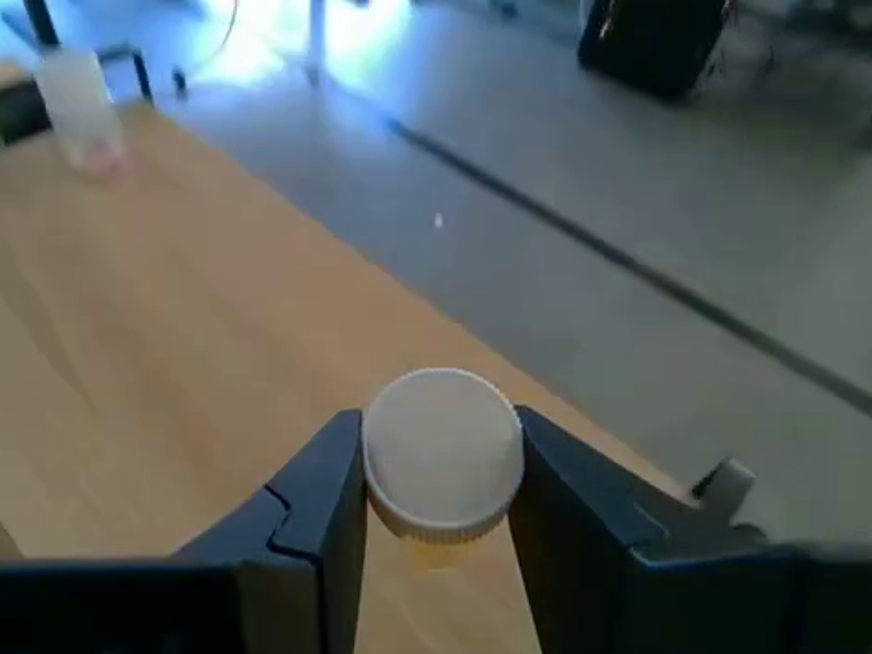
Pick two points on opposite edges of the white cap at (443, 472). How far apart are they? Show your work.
Real span ≈ 2.7 cm
Edges: (443, 368), (443, 542)
Span in pixels = 542 - 368 = 174 px
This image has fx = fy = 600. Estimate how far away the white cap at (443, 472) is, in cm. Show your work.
Depth = focal length × real span / span in pixels = 600 × 2.7 / 174 = 9.3 cm
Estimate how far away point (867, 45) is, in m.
2.322
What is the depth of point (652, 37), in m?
2.255
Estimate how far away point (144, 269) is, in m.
0.294
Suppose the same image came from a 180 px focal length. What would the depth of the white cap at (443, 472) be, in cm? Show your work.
Depth = focal length × real span / span in pixels = 180 × 2.7 / 174 = 2.8 cm
